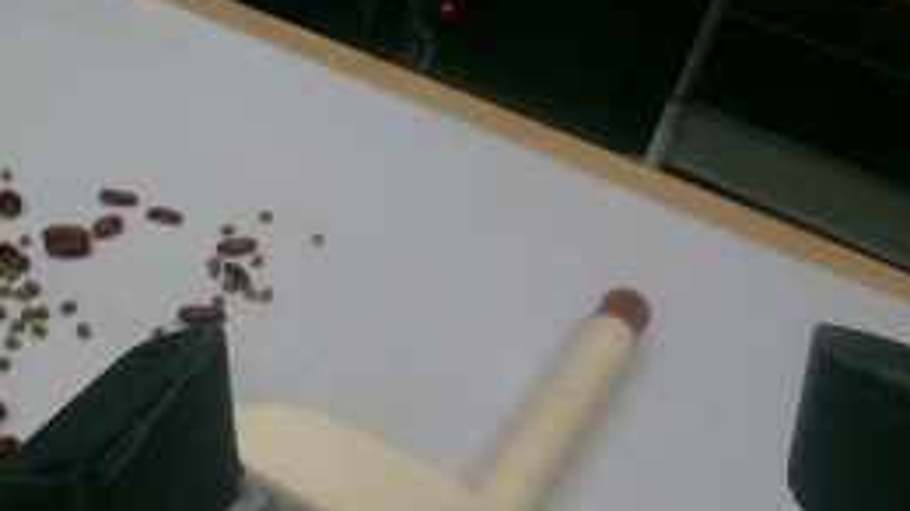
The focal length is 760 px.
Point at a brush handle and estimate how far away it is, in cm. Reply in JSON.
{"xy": [530, 460], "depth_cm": 25.4}
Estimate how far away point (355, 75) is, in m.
0.547
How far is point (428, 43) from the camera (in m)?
1.982
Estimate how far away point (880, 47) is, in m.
1.463
